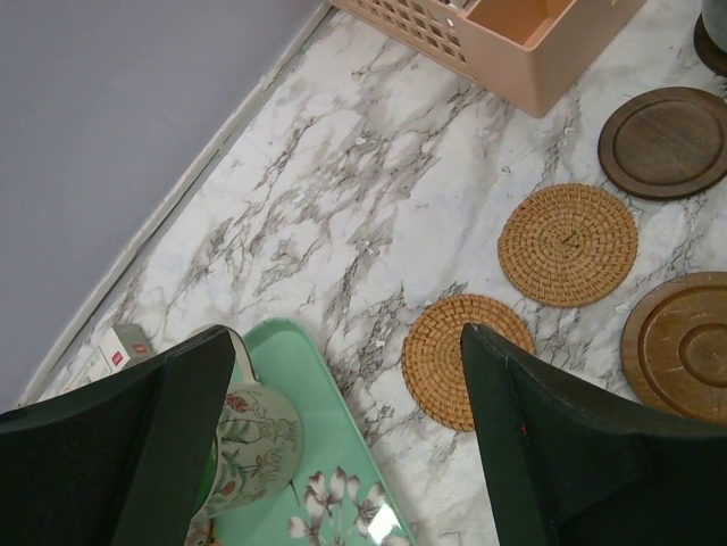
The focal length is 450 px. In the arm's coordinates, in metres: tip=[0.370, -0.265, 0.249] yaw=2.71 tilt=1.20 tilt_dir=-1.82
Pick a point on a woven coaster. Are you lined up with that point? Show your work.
Woven coaster: at (569, 241)
Going straight down, the gripper lands at: (479, 377)
Gap right in the image ≈ 0.078 m
Gap up in the image ≈ 0.099 m
Image right, in the arm's axes = (cos(yaw), sin(yaw)) = (cos(2.71), sin(2.71)) = (-0.908, 0.418)
Image up, in the arm's axes = (-sin(yaw), cos(yaw)) = (-0.418, -0.908)
Move = gap right · image right + gap up · image up = 0.078 · (-0.908, 0.418) + 0.099 · (-0.418, -0.908) = (-0.112, -0.057) m
Target = tip + move = (0.370, -0.265) + (-0.112, -0.057) = (0.258, -0.322) m
Distance to move = √((-0.112)² + (-0.057)²) = 0.126 m
Lined up (within 0.02 m)? 0.126 ≥ 0.02, so no
